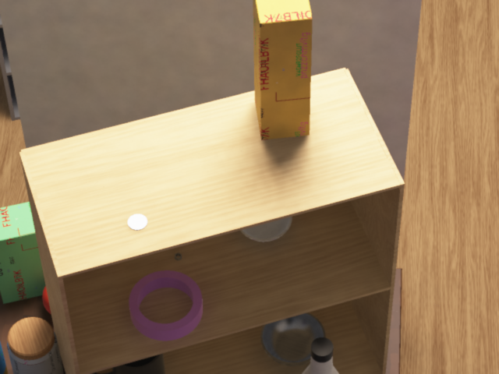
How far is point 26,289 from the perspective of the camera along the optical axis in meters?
2.488

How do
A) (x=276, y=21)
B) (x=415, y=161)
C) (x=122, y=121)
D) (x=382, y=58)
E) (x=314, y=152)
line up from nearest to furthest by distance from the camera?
(x=276, y=21) → (x=314, y=152) → (x=382, y=58) → (x=122, y=121) → (x=415, y=161)

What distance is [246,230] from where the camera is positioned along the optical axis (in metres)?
2.283

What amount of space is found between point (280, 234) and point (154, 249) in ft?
1.022

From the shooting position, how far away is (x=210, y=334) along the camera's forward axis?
2.184 metres

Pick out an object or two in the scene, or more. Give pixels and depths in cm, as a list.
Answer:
- box (282,67): 199.2 cm

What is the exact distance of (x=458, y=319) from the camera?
3290 millimetres

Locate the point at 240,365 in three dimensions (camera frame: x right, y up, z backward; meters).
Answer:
(-0.013, -0.268, -2.420)

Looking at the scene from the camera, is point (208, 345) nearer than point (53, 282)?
No

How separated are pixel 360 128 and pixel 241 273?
0.942 feet

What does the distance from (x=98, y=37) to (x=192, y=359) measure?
0.586 meters

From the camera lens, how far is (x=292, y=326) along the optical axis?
96.53 inches

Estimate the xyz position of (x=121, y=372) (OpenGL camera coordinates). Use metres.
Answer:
(-0.186, -0.270, -2.344)

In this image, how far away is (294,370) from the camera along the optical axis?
241.4cm

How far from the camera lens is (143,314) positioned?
2.206m

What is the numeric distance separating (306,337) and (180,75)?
54.5cm

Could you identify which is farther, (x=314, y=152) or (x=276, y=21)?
(x=314, y=152)

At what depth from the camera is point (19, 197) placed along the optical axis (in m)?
3.502
